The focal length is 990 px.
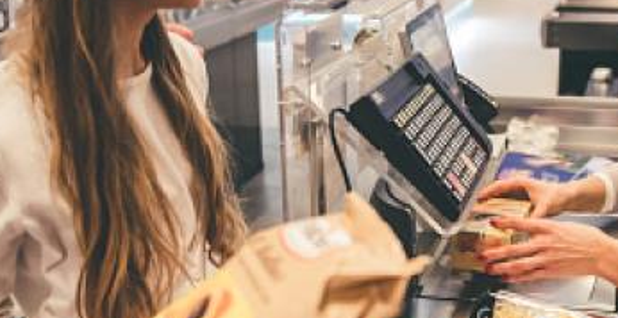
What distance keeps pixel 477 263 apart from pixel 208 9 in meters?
4.06

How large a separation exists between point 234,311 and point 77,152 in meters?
0.66

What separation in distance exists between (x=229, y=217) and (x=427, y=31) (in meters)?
0.74

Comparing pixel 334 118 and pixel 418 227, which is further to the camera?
pixel 418 227

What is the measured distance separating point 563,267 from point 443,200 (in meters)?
0.23

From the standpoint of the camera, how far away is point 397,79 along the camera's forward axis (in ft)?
5.63

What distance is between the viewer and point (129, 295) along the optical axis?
1307mm

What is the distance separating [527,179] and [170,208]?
94 cm

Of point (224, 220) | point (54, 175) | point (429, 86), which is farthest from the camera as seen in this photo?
point (429, 86)

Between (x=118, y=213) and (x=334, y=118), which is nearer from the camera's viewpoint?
(x=118, y=213)

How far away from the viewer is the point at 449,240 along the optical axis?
174 cm

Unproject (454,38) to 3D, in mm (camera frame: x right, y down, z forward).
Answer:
(1521, -1257, 10345)

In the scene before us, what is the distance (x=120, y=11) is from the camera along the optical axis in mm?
1364

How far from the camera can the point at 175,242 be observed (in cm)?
138

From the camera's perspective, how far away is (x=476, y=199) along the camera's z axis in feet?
6.10

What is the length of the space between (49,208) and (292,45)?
1.48ft

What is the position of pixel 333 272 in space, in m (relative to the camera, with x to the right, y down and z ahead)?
(0.02, 0.08, 0.66)

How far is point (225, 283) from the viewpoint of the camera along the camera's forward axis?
2.27 feet

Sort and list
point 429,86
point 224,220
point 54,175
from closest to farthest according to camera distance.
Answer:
point 54,175 → point 224,220 → point 429,86

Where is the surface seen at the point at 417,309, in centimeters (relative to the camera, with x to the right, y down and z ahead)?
(18, 25, 162)

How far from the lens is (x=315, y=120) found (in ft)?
5.17

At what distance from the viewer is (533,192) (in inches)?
79.0

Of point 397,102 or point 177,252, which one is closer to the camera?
point 177,252
